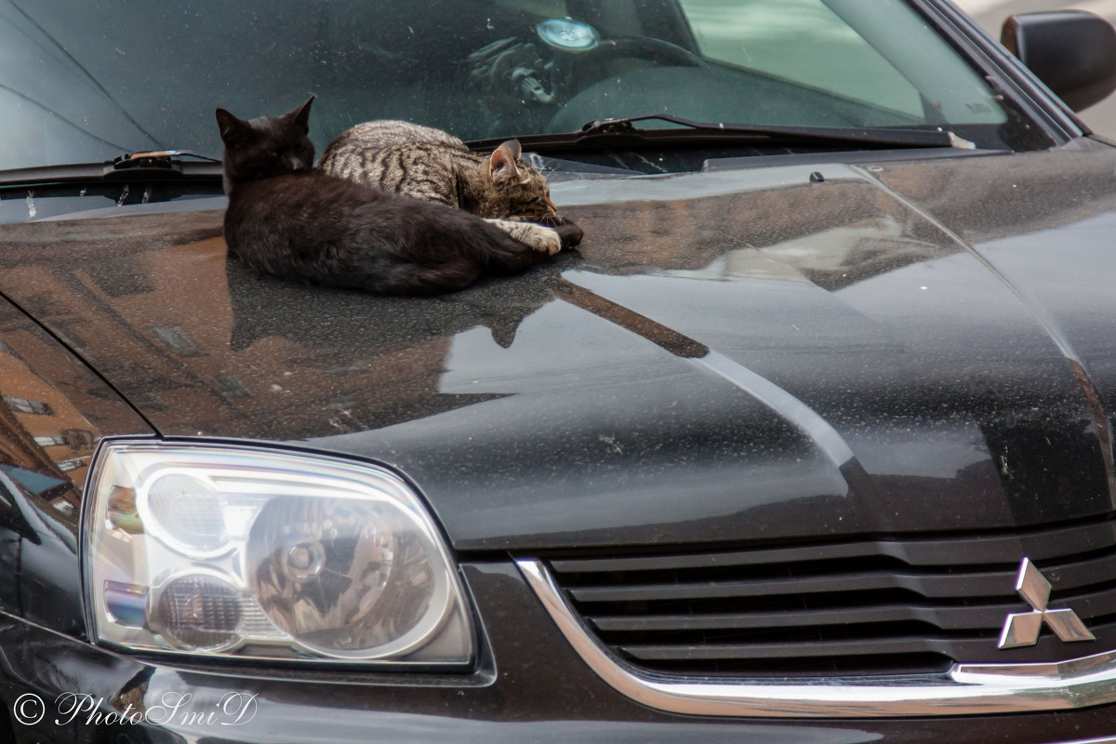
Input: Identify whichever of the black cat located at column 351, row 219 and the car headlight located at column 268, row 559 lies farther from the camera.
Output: the black cat
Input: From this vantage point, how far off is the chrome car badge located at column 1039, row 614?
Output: 5.2 ft
